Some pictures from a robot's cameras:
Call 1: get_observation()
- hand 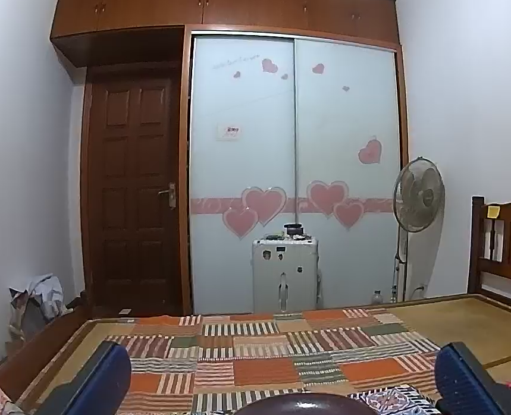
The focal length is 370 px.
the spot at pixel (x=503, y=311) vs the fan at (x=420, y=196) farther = the fan at (x=420, y=196)
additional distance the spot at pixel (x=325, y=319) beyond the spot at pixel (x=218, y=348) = 0.29 meters
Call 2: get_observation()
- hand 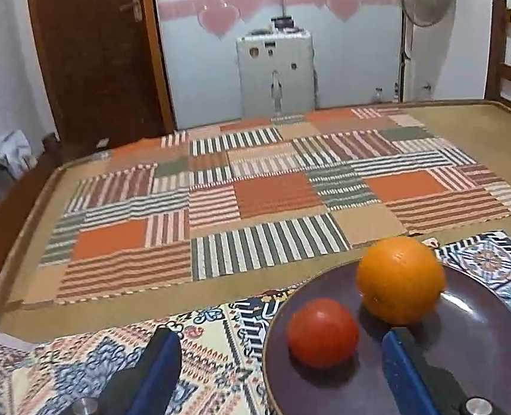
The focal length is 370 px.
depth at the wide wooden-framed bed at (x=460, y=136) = 1.06 meters
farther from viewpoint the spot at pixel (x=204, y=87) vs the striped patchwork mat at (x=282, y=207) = the spot at pixel (x=204, y=87)
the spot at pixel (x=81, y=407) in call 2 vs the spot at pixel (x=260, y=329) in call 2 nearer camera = the spot at pixel (x=81, y=407) in call 2
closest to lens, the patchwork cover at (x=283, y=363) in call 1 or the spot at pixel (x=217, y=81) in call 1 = the patchwork cover at (x=283, y=363) in call 1
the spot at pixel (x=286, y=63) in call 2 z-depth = 1.64 meters
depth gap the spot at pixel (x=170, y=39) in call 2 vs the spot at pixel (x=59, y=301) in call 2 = 1.23 meters
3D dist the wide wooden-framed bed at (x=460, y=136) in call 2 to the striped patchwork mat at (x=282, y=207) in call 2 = 0.72 meters
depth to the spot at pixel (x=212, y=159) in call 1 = 2.33 meters
